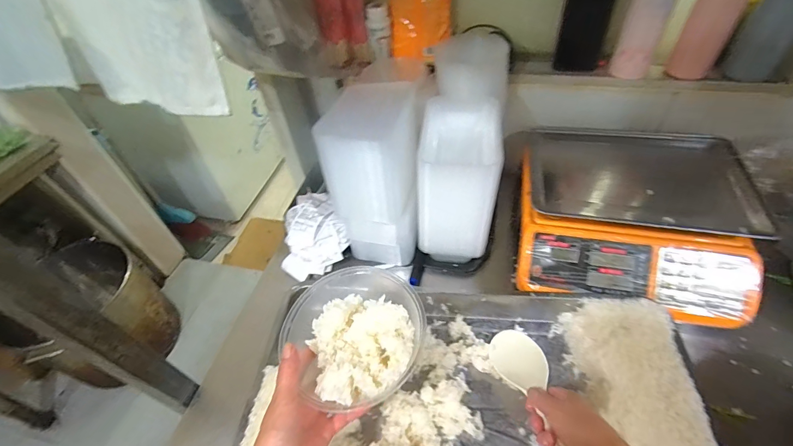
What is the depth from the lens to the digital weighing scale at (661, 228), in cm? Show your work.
Edge pixels: (518, 232), (776, 232)
True span across the view: about 45.3 cm
Apparent span = 776 - 518 = 258 px
Focal length: about 370 px
Distance from the camera = focal length * true span / apparent span = 370 * 45.3 / 258 = 65.0 cm
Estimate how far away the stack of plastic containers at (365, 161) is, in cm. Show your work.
Edge pixels: (386, 58), (361, 260)
True span across the view: about 36.5 cm
Apparent span = sqrt((386 - 361)^2 + (260 - 58)^2) = 204 px
Distance from the camera = focal length * true span / apparent span = 370 * 36.5 / 204 = 66.2 cm
